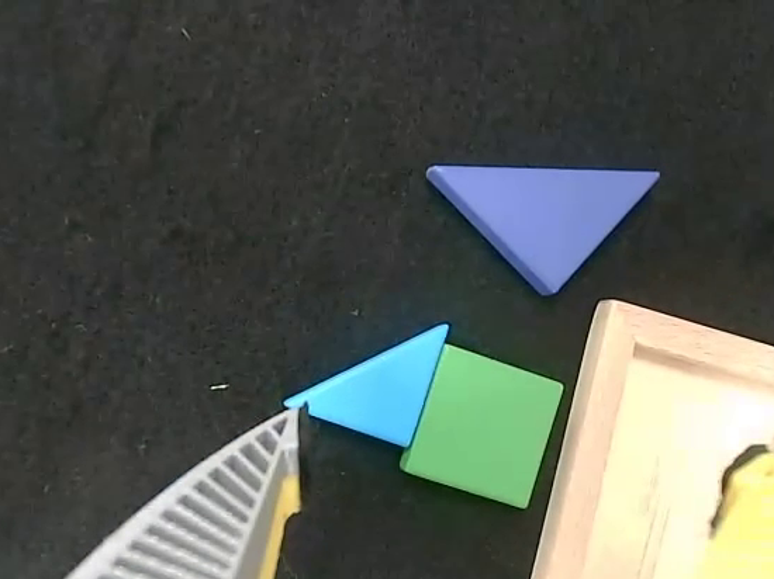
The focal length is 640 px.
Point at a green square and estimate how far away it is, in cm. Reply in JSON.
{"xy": [489, 413], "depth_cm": 16.5}
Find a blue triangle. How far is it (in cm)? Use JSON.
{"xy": [545, 218], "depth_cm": 17.0}
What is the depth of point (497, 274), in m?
0.176
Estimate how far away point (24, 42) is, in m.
0.159
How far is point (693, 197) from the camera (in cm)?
18.4
